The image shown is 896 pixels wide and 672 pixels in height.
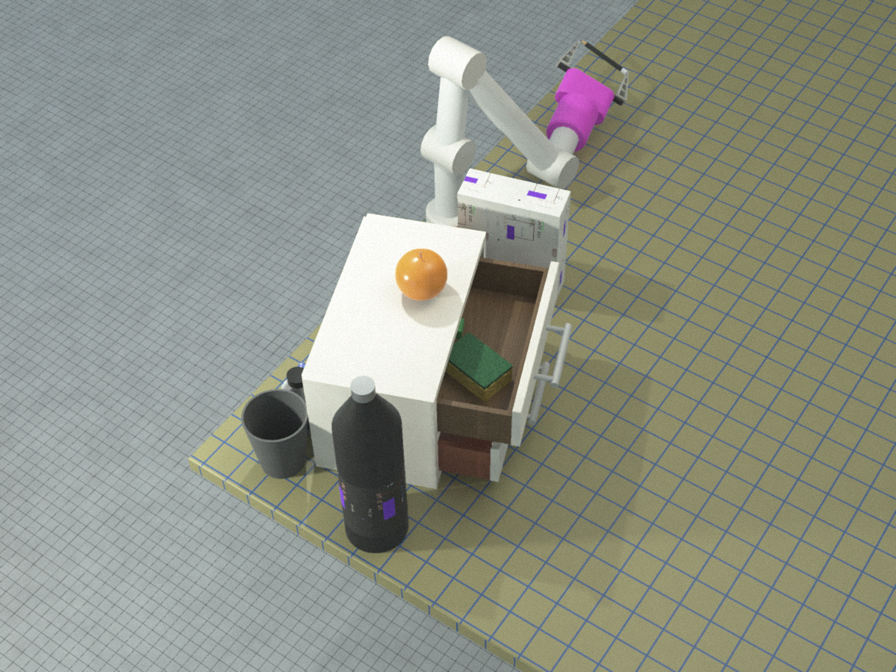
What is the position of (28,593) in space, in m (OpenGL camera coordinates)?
(-0.849, -0.522, -2.697)

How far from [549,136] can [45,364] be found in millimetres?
1445

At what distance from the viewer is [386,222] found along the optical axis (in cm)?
194.4

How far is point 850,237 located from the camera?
2189 millimetres

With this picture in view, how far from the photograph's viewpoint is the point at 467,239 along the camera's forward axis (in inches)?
75.56

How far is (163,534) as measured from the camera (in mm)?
2785

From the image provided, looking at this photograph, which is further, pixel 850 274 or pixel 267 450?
pixel 850 274

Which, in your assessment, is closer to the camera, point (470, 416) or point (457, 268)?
point (470, 416)

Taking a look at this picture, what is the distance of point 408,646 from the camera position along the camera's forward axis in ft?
8.561

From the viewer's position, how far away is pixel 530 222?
77.80 inches

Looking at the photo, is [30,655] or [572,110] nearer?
[572,110]

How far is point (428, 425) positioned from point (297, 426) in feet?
0.748

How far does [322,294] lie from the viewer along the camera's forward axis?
322.0 centimetres

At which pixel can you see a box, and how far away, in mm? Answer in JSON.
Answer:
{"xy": [517, 219], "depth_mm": 1981}

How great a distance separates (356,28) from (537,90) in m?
0.595

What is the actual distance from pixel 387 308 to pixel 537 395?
256 millimetres

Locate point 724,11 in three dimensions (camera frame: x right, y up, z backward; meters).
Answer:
(0.538, 0.631, -2.593)

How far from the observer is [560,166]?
2.160 meters

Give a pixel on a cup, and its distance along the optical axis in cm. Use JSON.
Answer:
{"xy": [274, 424], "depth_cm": 190.2}
